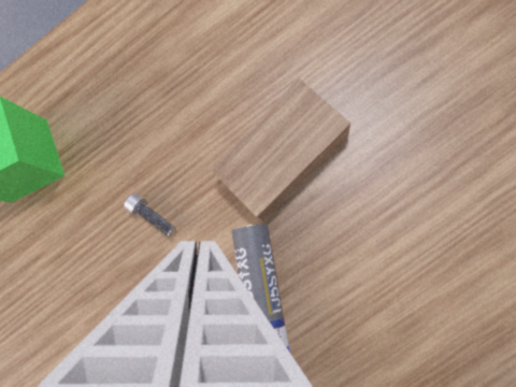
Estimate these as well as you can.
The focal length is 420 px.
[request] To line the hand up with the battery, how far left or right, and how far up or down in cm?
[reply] right 2.8 centimeters and down 4.4 centimeters
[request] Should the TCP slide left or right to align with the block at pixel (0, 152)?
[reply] left
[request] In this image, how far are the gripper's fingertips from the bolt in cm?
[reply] about 10.7 centimeters
